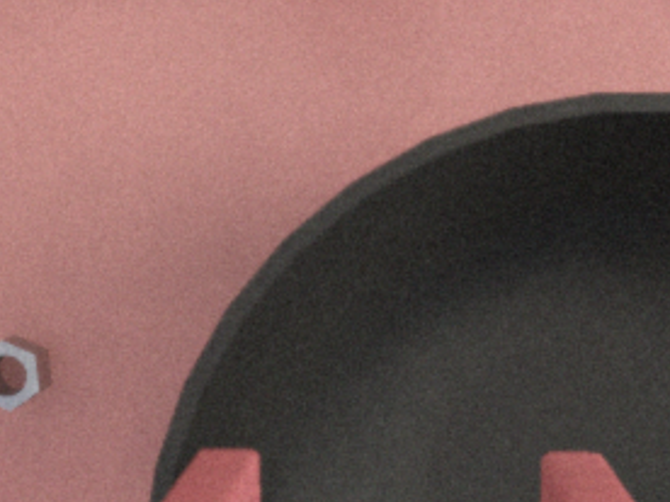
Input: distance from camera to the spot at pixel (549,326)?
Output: approx. 0.174 m
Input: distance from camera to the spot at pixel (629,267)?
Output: approx. 0.166 m
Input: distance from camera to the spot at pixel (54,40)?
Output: approx. 0.182 m
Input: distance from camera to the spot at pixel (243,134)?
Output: approx. 0.181 m
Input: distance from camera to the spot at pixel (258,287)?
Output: approx. 0.131 m
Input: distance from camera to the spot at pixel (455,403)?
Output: approx. 0.177 m
